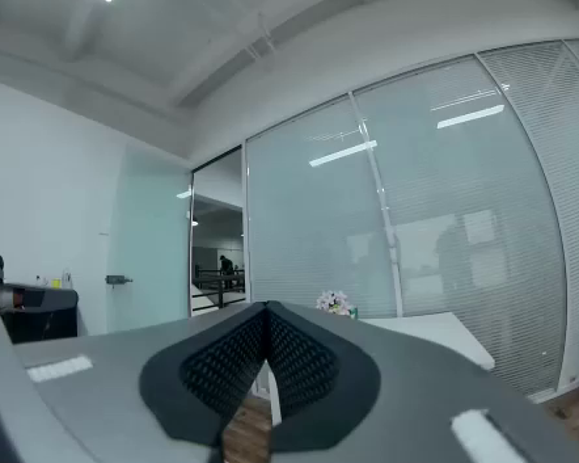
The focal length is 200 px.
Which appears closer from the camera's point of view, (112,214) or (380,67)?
(380,67)

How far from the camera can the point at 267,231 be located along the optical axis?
1.587 m

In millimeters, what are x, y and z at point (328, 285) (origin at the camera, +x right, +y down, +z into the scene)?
(259, 361, 1319)

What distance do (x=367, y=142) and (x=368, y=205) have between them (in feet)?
1.461

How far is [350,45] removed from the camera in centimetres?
132.3

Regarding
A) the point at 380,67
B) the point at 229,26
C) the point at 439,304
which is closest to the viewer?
the point at 439,304

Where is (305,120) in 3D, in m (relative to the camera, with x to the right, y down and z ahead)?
(0.152, -0.929, 1.501)

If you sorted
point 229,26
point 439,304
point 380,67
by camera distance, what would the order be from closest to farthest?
point 439,304 < point 380,67 < point 229,26

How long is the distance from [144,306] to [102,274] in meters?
0.494

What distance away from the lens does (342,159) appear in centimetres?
133.5

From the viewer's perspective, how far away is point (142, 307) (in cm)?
154.3

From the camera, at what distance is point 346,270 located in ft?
4.163

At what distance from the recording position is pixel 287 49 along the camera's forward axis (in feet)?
5.475

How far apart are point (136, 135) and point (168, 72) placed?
964 millimetres

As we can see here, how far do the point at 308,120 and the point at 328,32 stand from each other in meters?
1.133

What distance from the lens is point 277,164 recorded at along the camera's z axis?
5.259ft

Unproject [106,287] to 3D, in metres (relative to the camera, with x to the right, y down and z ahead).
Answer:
(-1.542, 0.539, 1.288)

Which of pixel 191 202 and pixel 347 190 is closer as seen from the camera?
pixel 347 190

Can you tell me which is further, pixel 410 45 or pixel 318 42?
pixel 318 42

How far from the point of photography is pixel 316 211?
1402 millimetres

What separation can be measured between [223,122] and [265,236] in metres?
1.501

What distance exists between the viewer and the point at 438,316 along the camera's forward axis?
912mm

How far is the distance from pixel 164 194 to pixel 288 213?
4.670 feet
